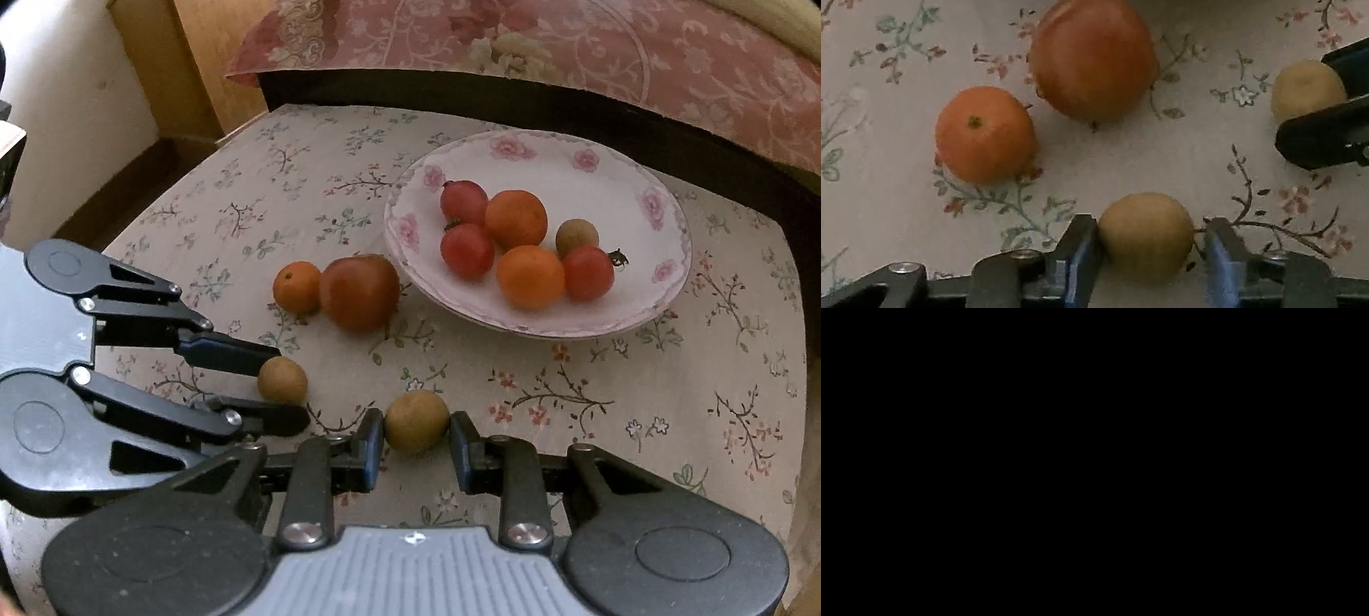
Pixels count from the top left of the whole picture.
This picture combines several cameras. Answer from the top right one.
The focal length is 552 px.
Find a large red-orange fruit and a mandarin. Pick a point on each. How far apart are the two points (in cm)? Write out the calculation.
Large red-orange fruit: pixel (1094, 55), depth ~ 16.8 cm
Mandarin: pixel (984, 133), depth ~ 16.5 cm
Difference across the image ~ 4.2 cm
Depth difference = 16.8 - 16.5 = 0.3 cm
Straight-line distance = sqrt(difference across the image**2 + depth difference**2) = sqrt(4.2**2 + 0.3**2) = 4.2 cm
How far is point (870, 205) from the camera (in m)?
0.174
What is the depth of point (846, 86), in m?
0.199
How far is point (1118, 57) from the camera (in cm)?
17.1
